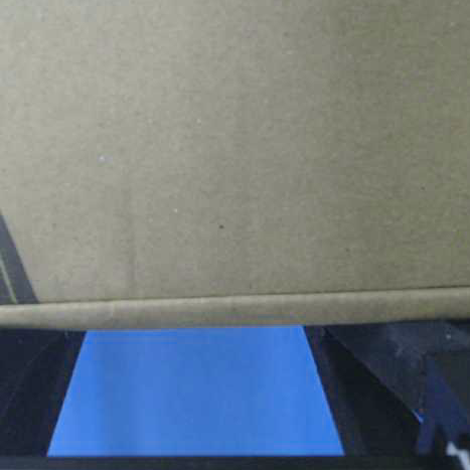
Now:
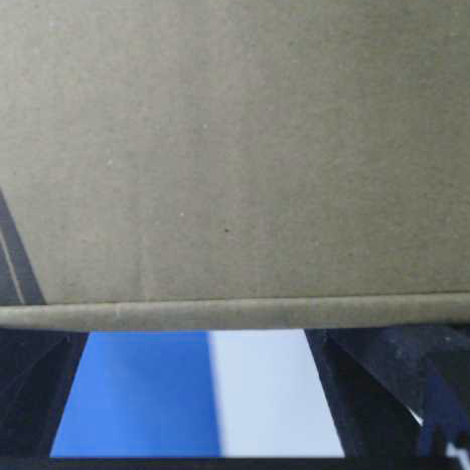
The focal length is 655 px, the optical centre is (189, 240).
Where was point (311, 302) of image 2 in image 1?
moved
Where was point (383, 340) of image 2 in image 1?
on the gripper
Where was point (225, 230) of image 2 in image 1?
moved
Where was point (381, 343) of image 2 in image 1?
on the gripper
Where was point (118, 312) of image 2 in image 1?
moved
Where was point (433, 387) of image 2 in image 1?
on the gripper
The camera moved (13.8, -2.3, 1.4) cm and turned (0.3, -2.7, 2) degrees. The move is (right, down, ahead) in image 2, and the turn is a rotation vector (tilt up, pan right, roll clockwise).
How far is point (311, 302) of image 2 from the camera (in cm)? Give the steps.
Match in image 1: it moved, so can't triangulate
Depth by eye: about 9.9 cm
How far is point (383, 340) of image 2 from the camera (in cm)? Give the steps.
Match in image 1: it moves with the camera, so can't triangulate
Depth by eye: about 10.0 cm
